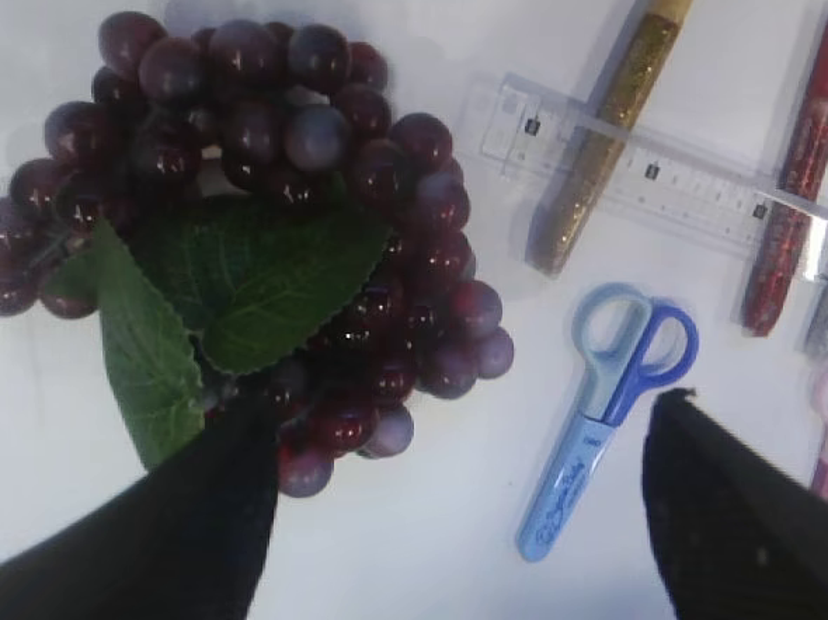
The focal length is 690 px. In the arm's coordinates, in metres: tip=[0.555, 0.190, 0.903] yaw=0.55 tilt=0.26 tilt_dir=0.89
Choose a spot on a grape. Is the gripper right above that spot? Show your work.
Grape: pixel (129, 34)
Where the gripper would land: (392, 301)
Gap right in the picture ≈ -0.064 m
Gap up in the picture ≈ 0.070 m
Picture right, in the arm's axes = (cos(yaw), sin(yaw)) = (cos(0.55), sin(0.55)) = (0.853, 0.523)
Picture up, in the arm's axes = (-sin(yaw), cos(yaw)) = (-0.523, 0.853)
Move = gap right × picture right + gap up × picture up = -0.064 × (0.853, 0.523) + 0.070 × (-0.523, 0.853) = (-0.091, 0.026) m
New position = tip + move = (0.555, 0.190) + (-0.091, 0.026) = (0.464, 0.216) m
Length of the move = √((-0.091)² + 0.026²) = 0.095 m
Lined up (within 0.02 m)? 0.095 ≥ 0.02, so no
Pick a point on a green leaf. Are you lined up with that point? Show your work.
Green leaf: pixel (329, 254)
Where the gripper would land: (392, 301)
Gap right in the picture ≈ -0.016 m
Gap up in the picture ≈ 0.014 m
Picture right, in the arm's axes = (cos(yaw), sin(yaw)) = (cos(0.55), sin(0.55)) = (0.853, 0.523)
Picture up, in the arm's axes = (-sin(yaw), cos(yaw)) = (-0.523, 0.853)
Move = gap right × picture right + gap up × picture up = -0.016 × (0.853, 0.523) + 0.014 × (-0.523, 0.853) = (-0.021, 0.004) m
New position = tip + move = (0.555, 0.190) + (-0.021, 0.004) = (0.534, 0.194) m
Length of the move = √((-0.021)² + 0.004²) = 0.021 m
Lined up (within 0.02 m)? 0.021 ≥ 0.02, so no
